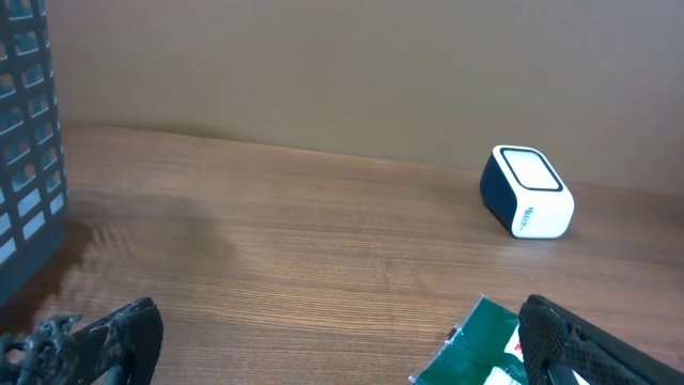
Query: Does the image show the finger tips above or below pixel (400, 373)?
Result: above
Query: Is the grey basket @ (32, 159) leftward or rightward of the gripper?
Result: left
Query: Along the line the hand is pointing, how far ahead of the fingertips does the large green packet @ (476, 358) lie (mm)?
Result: ~128 mm
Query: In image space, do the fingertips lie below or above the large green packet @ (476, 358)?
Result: above
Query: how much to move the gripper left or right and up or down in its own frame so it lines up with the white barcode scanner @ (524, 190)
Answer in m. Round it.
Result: 0.24 m to the right / 0.12 m down
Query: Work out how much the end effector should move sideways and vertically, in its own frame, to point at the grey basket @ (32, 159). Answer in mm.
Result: 245 mm to the left / 24 mm down
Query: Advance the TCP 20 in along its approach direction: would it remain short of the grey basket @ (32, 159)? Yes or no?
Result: no
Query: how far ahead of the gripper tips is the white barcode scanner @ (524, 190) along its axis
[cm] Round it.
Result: ~33 cm
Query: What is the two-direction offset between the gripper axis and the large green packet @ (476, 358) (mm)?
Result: 112 mm to the right / 179 mm down
